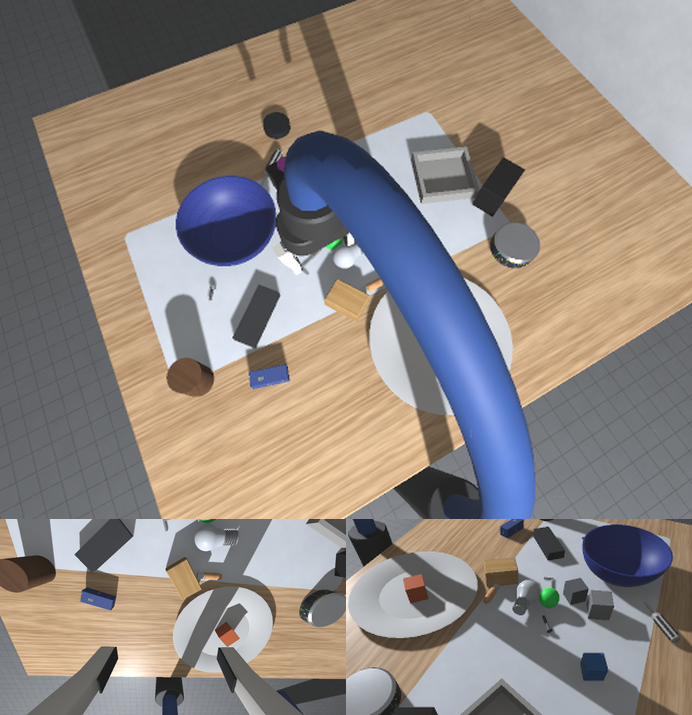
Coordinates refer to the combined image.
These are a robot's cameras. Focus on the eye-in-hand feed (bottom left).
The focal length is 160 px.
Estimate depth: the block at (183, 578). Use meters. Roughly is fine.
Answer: 0.30 meters from the camera.
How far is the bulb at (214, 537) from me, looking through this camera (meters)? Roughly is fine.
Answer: About 0.27 meters.
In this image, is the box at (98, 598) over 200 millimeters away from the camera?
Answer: Yes.
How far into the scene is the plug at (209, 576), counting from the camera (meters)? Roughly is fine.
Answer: I'd estimate 0.32 meters.
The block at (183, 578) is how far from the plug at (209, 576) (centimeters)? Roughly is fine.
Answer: Somewhere around 6 centimeters.
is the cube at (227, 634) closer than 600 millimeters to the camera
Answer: Yes.
